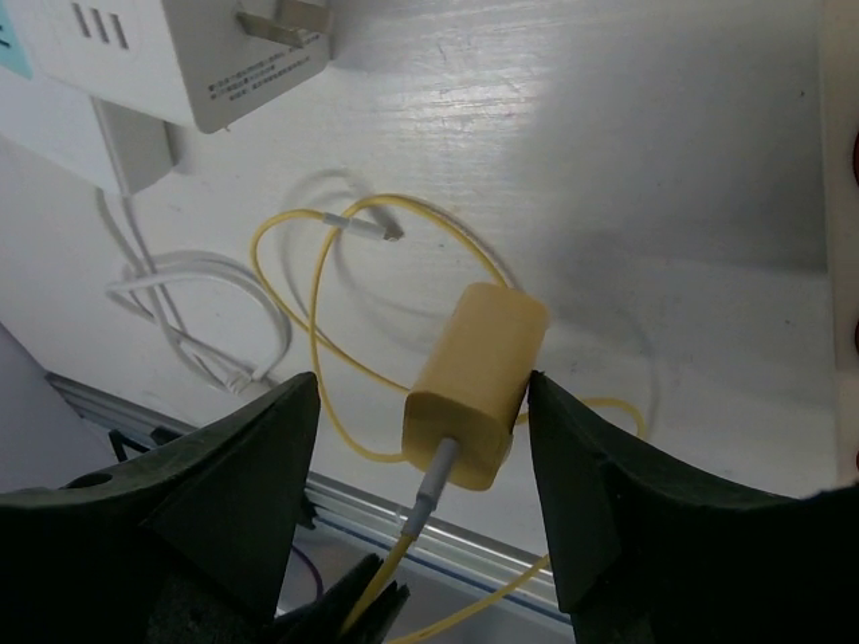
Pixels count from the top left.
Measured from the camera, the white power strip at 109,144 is 209 millimetres away.
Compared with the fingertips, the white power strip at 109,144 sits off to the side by 128 millimetres to the left.
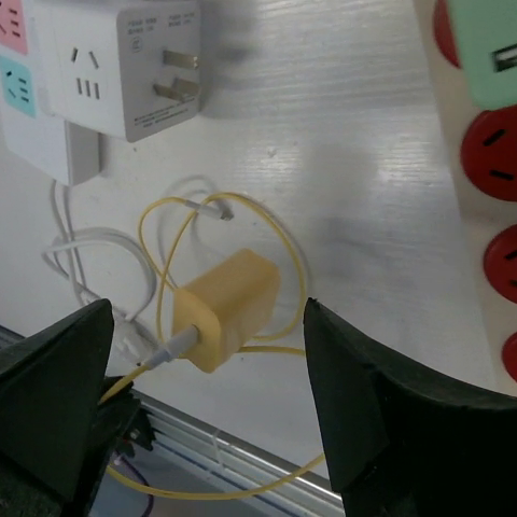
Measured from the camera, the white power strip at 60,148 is 291 millimetres away.
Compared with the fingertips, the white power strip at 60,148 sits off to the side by 107 millimetres to the left.
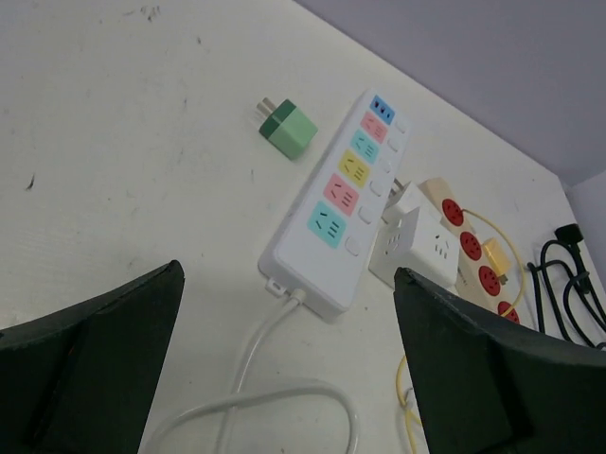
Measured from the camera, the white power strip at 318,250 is 302 millimetres away.
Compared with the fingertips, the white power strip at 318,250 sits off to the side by 18 millimetres to the right.
